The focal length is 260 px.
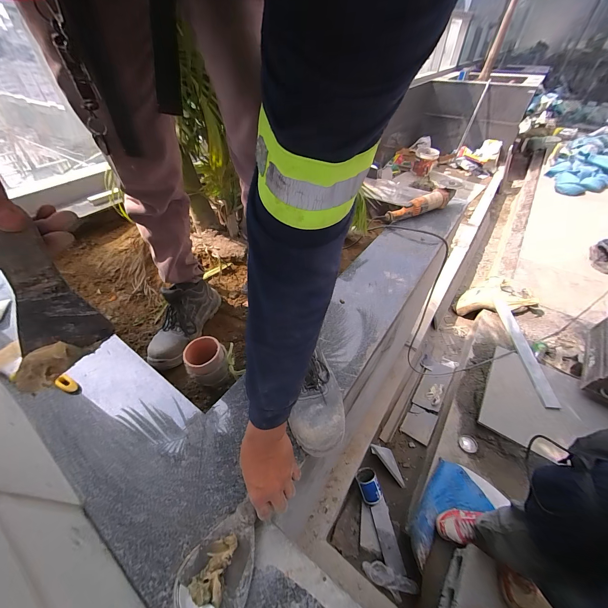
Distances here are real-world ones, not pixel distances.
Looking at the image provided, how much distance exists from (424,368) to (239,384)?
5.873 ft

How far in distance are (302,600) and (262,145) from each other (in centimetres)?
54.3

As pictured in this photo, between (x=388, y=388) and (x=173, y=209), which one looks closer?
(x=173, y=209)

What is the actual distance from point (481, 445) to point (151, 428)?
1669mm

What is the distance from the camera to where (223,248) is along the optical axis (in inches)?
38.21

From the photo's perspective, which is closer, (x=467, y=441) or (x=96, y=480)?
(x=96, y=480)

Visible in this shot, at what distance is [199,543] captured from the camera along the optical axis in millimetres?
401

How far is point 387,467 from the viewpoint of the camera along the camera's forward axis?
1490mm

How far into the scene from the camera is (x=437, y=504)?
125.0cm

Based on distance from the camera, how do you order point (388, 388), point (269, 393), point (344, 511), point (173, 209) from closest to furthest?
point (269, 393)
point (173, 209)
point (344, 511)
point (388, 388)

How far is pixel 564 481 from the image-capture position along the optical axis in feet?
1.831

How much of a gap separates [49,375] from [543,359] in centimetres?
250.9

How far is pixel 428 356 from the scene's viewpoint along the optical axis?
2.118m

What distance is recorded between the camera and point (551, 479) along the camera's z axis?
1.949ft

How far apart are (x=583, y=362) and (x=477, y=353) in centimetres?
58.5

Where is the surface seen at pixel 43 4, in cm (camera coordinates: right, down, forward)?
(-31.5, -36.3, 32.0)

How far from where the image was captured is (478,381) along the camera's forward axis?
1.685 metres

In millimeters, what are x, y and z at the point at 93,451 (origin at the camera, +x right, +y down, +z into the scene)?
(-395, 276, 495)

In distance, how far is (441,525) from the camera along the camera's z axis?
1.155 metres

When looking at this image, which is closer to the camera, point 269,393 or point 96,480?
point 269,393

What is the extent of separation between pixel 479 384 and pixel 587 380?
627 mm

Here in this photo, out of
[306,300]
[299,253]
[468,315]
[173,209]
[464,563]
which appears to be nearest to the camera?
[299,253]

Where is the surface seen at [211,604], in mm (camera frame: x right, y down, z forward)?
(-121, 394, 348)
